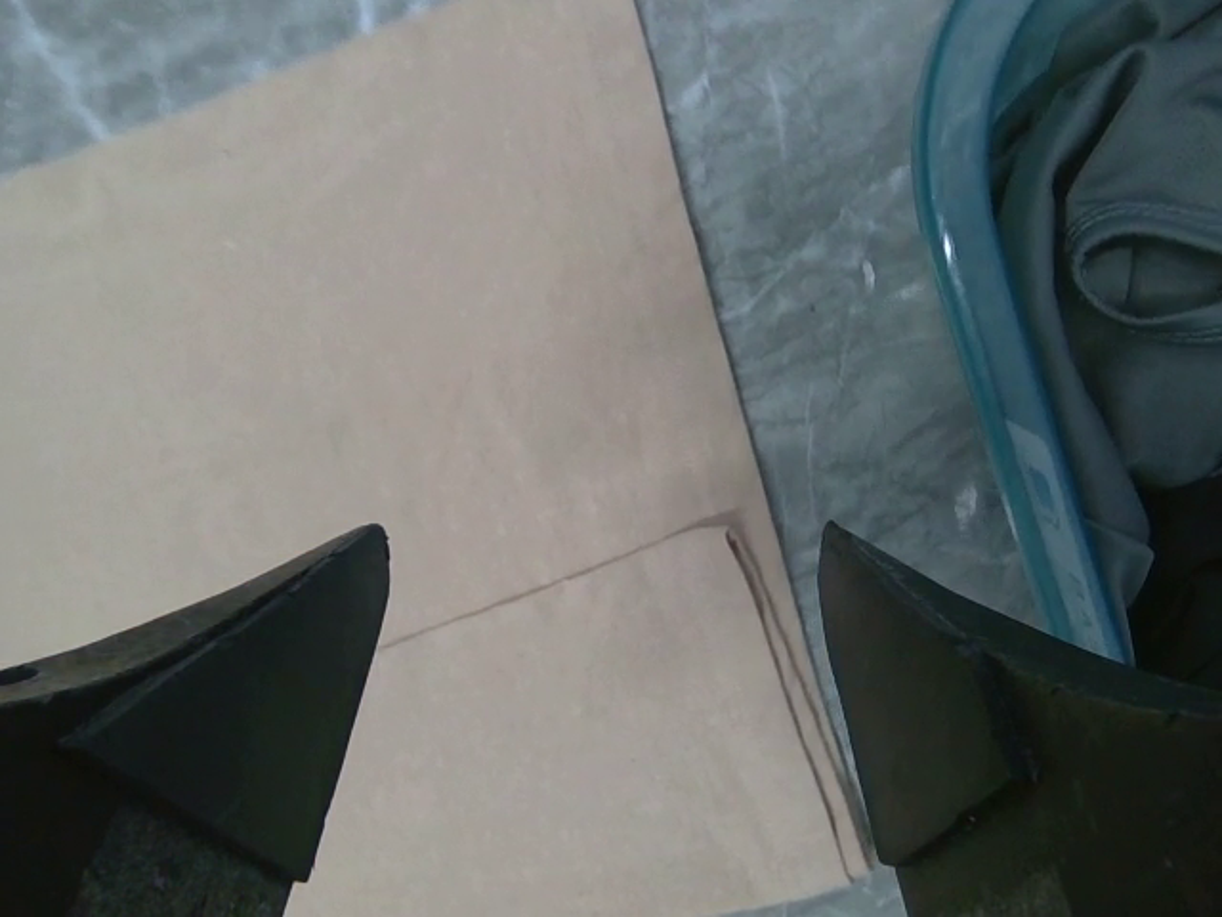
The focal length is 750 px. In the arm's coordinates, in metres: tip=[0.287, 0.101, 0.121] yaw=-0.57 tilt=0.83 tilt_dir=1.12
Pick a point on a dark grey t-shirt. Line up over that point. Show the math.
Dark grey t-shirt: pixel (1127, 287)
Where the gripper would land: (655, 490)
Offset right in the image ≈ 0.125 m
Offset up in the image ≈ 0.059 m
Image right, in the arm's axes = (cos(yaw), sin(yaw)) = (cos(-0.57), sin(-0.57)) = (0.842, -0.540)
Image up, in the arm's axes = (-sin(yaw), cos(yaw)) = (0.540, 0.842)
Move = offset right × image right + offset up × image up = 0.125 × (0.842, -0.540) + 0.059 × (0.540, 0.842) = (0.137, -0.018) m
New position = tip + move = (0.287, 0.101) + (0.137, -0.018) = (0.424, 0.083) m
Distance to move = √(0.137² + (-0.018)²) = 0.138 m
Already lined up (within 0.02 m)? 0.138 ≥ 0.02, so no
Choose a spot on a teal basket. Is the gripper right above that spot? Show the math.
Teal basket: pixel (1009, 363)
Where the gripper would land: (655, 490)
Offset right in the image ≈ 0.087 m
Offset up in the image ≈ 0.038 m
Image right, in the arm's axes = (cos(yaw), sin(yaw)) = (cos(-0.57), sin(-0.57)) = (0.842, -0.540)
Image up, in the arm's axes = (-sin(yaw), cos(yaw)) = (0.540, 0.842)
Move = offset right × image right + offset up × image up = 0.087 × (0.842, -0.540) + 0.038 × (0.540, 0.842) = (0.094, -0.015) m
New position = tip + move = (0.287, 0.101) + (0.094, -0.015) = (0.381, 0.086) m
Distance to move = √(0.094² + (-0.015)²) = 0.095 m
Lined up (within 0.02 m)? 0.095 ≥ 0.02, so no
